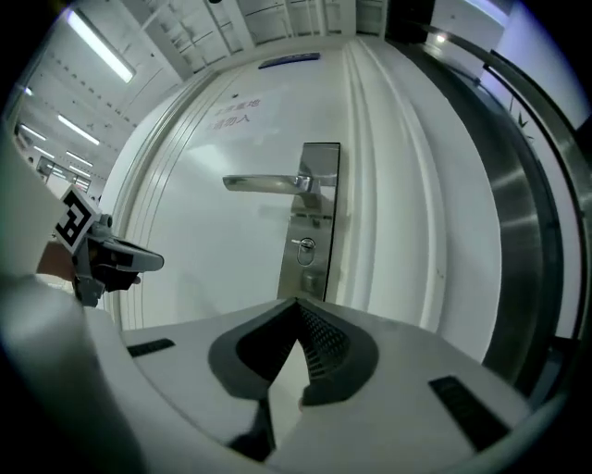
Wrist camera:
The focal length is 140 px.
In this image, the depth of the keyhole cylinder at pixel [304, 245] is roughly 0.20 metres.
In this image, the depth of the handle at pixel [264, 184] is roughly 0.17 metres.
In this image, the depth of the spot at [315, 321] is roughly 0.08 metres.
